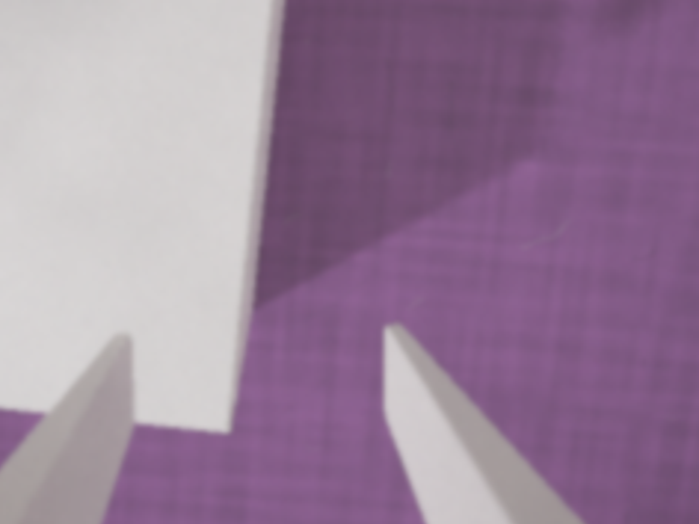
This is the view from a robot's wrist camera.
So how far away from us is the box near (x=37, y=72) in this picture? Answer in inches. 5.1 inches.
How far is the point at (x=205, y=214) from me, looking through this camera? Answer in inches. 5.5 inches.
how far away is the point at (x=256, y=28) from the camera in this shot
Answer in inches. 5.1 inches.
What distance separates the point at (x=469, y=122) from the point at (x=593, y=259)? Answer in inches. 2.3 inches.
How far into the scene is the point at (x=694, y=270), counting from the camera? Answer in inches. 9.2 inches.
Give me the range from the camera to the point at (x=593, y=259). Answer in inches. 9.0 inches.
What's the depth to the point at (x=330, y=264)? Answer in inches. 8.8 inches.
